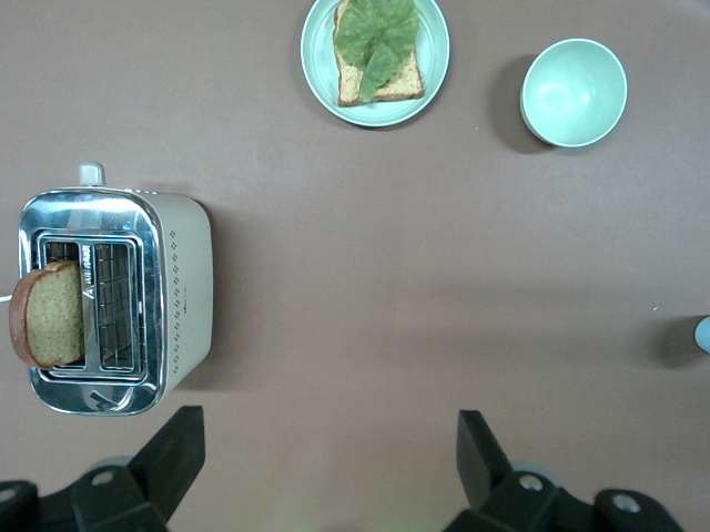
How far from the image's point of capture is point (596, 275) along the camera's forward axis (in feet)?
2.081

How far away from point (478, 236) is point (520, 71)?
0.776 ft

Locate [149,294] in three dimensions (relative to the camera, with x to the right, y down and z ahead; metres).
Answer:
(-0.222, 0.025, 0.455)

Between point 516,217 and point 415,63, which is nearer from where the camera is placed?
point 415,63

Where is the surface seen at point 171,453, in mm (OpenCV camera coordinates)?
(-55, 54, 126)

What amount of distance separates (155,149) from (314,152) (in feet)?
0.739

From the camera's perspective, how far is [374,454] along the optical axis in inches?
26.35

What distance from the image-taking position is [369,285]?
634 millimetres

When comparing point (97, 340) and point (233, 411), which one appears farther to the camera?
point (233, 411)

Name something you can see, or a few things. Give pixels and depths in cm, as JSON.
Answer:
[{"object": "toaster", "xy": [111, 297], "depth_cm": 46.6}]

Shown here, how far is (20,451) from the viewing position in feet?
2.177

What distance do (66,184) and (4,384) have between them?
0.320 metres

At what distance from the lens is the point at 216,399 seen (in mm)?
656

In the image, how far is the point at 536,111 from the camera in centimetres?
58.8

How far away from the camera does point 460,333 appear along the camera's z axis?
0.644 meters

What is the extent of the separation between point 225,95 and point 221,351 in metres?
0.371

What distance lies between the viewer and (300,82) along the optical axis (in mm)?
596

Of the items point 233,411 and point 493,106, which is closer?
point 493,106
